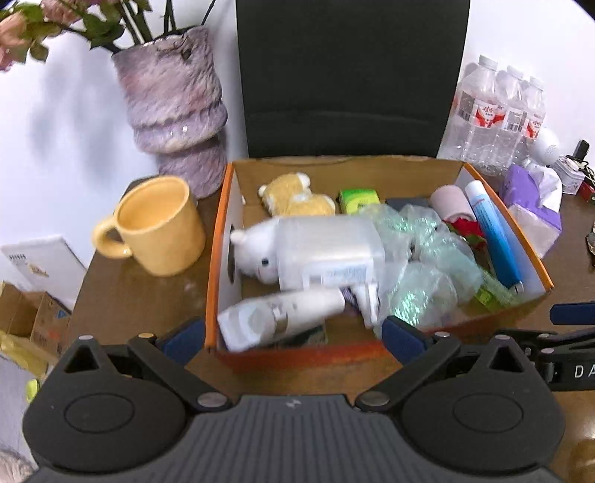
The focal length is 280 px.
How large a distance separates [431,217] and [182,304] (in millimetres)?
273

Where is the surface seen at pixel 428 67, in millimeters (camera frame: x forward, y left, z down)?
(233, -147, -204)

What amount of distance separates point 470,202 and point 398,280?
17.0cm

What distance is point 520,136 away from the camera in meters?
0.355

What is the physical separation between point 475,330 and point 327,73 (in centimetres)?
29.9

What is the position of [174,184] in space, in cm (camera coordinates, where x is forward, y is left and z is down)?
(29.4, 14.0, -7.7)

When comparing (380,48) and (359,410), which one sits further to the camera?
(380,48)

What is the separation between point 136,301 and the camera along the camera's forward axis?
0.276 metres

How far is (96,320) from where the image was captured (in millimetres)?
258

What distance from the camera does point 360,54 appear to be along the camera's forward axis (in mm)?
232

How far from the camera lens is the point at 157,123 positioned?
0.876 ft

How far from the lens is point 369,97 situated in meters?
0.271

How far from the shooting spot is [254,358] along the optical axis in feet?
0.594

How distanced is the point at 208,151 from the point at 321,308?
10.35 inches

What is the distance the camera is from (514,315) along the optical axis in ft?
0.682

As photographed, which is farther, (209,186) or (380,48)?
(209,186)

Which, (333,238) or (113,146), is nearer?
(333,238)

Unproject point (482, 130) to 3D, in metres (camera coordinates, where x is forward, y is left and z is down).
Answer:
(0.352, -0.310, -0.200)

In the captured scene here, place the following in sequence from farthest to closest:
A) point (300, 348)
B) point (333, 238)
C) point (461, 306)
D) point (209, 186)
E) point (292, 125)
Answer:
1. point (209, 186)
2. point (292, 125)
3. point (461, 306)
4. point (333, 238)
5. point (300, 348)

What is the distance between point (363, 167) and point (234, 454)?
0.338 metres

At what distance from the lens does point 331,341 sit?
0.244 m

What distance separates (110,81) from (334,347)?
0.485 m

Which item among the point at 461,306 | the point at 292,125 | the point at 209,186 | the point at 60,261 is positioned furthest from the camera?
the point at 60,261
